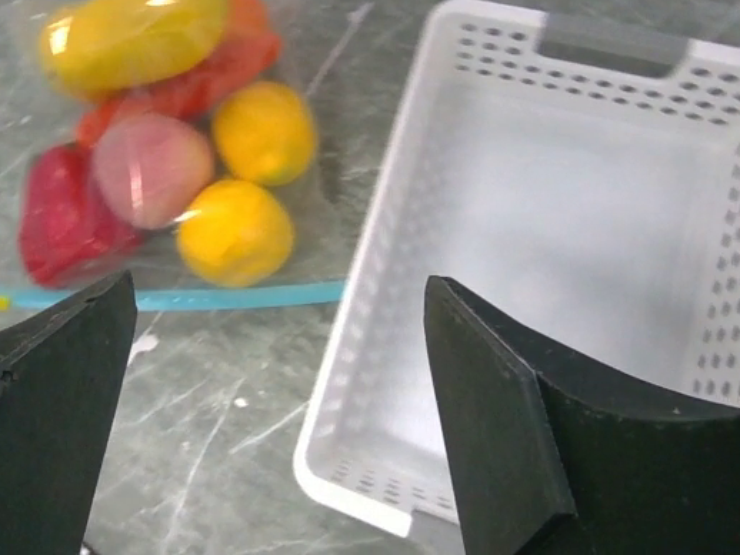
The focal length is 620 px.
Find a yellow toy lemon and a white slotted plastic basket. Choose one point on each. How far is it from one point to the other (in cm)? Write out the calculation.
Yellow toy lemon: pixel (236, 237), depth ≈ 37.9 cm
White slotted plastic basket: pixel (602, 149), depth ≈ 41.7 cm
Difference in the image plane ≈ 24.9 cm
Depth difference = 41.7 − 37.9 = 3.8 cm
Distance = √(difference in the image plane² + depth difference²) = √(24.9² + 3.8²) = 25.2 cm
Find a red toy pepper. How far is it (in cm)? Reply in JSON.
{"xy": [76, 240], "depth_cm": 38.8}
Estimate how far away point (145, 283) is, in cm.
44.8
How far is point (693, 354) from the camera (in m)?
0.37
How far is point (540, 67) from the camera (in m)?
0.40
